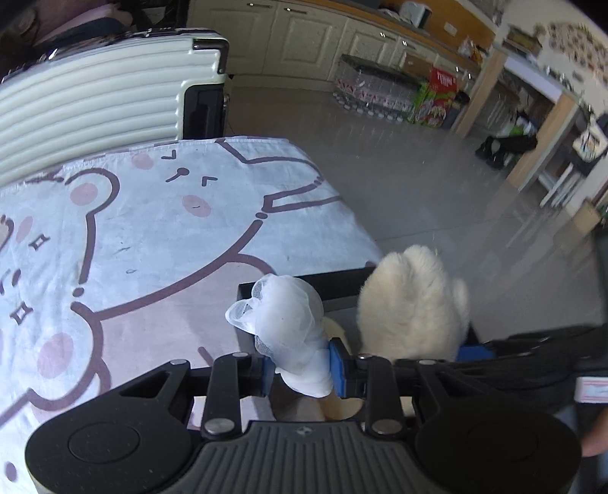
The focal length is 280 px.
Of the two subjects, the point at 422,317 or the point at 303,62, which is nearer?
the point at 422,317

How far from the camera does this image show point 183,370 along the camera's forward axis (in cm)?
8.7

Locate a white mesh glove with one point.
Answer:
(283, 323)

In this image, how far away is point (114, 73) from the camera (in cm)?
24.9

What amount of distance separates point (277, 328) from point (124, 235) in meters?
0.255

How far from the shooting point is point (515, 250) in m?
0.840

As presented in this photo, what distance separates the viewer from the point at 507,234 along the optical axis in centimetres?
88.4

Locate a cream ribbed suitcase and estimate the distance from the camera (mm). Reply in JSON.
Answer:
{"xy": [102, 95], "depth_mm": 264}

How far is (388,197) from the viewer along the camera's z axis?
0.767 m

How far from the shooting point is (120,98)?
11.23 inches

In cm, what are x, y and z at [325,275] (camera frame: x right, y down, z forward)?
(1.7, -0.2, 22.3)

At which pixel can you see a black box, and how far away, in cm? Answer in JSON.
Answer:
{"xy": [334, 279], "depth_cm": 23.4}

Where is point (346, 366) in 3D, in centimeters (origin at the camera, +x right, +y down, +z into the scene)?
(1.7, 3.5, 10.6)

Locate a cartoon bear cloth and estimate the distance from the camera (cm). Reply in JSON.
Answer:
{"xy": [151, 227], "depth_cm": 29.0}

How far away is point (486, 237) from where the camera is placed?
810 mm

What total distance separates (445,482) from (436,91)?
65.78 inches

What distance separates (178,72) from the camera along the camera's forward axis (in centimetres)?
30.1

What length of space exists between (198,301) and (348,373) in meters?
0.191

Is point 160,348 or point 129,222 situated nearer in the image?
point 160,348

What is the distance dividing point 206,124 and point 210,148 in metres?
0.059

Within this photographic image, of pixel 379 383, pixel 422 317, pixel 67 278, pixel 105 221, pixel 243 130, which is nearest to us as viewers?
pixel 379 383
